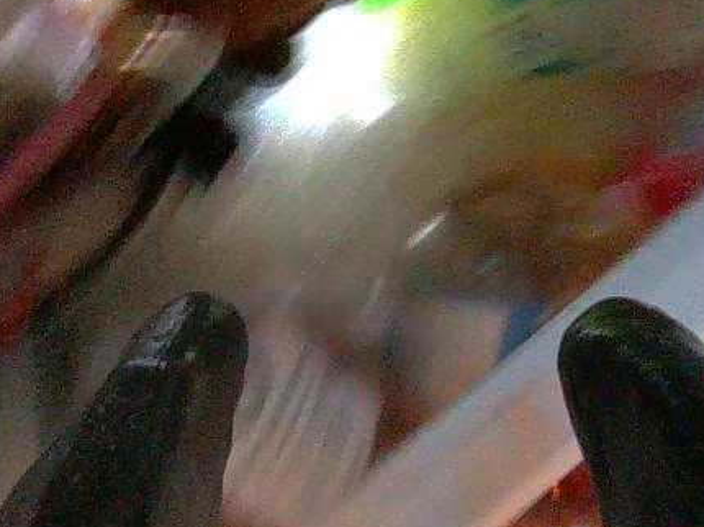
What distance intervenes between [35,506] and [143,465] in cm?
1.0

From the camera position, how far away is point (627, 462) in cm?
8.0

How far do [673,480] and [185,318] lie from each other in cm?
6.1

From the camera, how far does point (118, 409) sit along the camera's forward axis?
6.9cm

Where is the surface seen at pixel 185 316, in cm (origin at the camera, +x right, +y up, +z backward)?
(-2.2, -0.7, -8.8)

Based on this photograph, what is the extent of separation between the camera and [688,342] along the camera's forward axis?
0.080 m

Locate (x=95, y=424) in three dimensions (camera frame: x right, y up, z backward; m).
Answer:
(-0.026, -0.017, -0.068)

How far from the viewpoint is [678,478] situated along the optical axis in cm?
6.8

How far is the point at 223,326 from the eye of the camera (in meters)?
0.089

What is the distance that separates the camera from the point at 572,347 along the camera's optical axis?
0.095 meters

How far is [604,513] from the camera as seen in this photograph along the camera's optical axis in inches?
3.46

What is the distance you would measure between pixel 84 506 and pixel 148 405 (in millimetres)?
13

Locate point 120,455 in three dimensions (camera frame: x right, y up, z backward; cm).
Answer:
(-2.2, -1.9, -6.3)

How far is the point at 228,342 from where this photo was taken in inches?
3.53

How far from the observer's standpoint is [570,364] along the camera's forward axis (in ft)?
0.316
